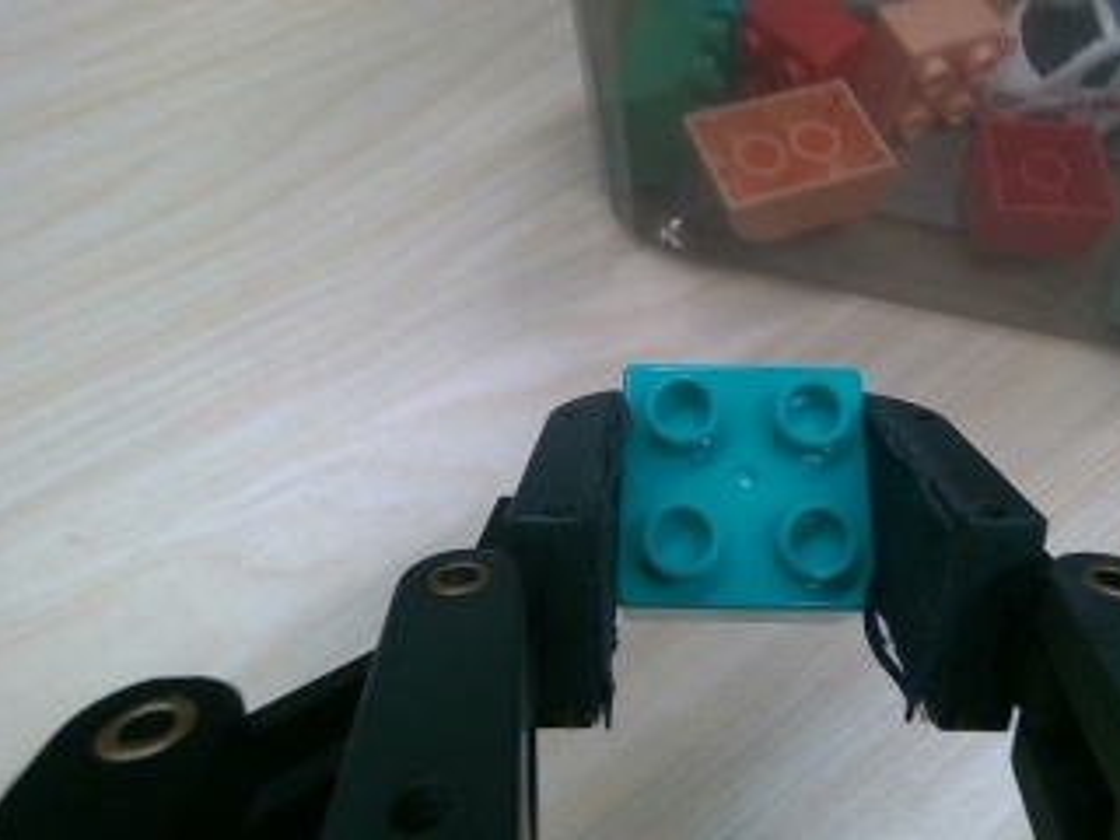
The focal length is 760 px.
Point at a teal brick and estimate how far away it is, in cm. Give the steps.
Position in the image: (740, 495)
Edges: (745, 369), (745, 614)
Size in the image = 614 - 369 = 245 px
True size: about 3.3 cm
Distance = focal length * true size / size in the image = 760 * 3.3 / 245 = 10.2 cm
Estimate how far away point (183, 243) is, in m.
0.209
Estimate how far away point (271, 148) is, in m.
0.224
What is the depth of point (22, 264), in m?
0.203
